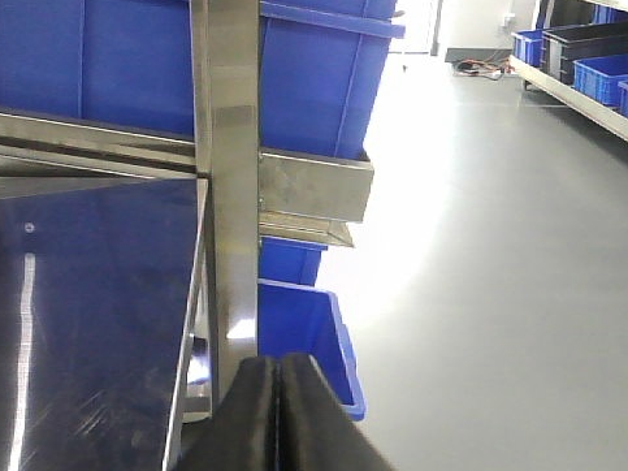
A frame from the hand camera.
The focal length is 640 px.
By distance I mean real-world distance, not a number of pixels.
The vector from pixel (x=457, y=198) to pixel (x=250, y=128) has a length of 224.8 cm.
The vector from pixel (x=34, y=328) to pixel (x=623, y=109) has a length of 323.1 cm.
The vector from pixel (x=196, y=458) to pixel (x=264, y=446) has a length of 1.0 cm.
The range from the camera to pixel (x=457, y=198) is 278.2 cm.
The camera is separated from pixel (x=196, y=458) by 8.1 cm.
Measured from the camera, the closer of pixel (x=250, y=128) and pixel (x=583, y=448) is pixel (x=250, y=128).
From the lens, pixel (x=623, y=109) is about 312.7 cm away.
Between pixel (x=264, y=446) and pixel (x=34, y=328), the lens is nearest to pixel (x=264, y=446).
